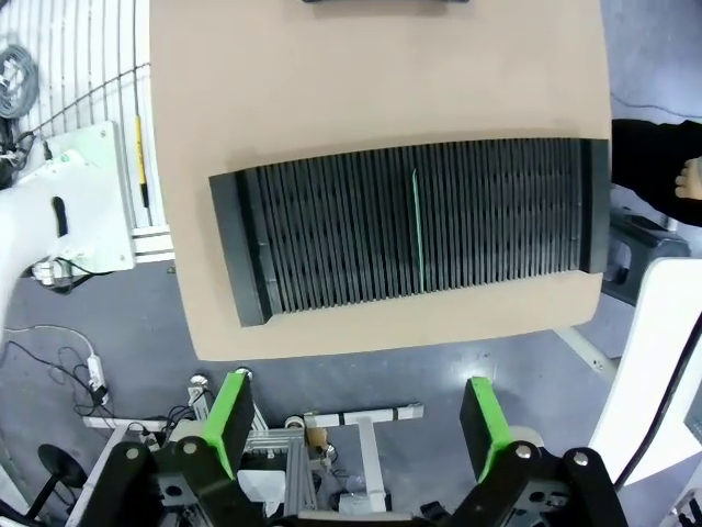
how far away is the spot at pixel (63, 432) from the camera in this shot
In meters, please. 1.621 m
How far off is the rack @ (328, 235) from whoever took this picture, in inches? 17.4 in
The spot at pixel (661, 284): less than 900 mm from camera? yes
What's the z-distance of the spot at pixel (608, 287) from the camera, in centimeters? 126.4 cm
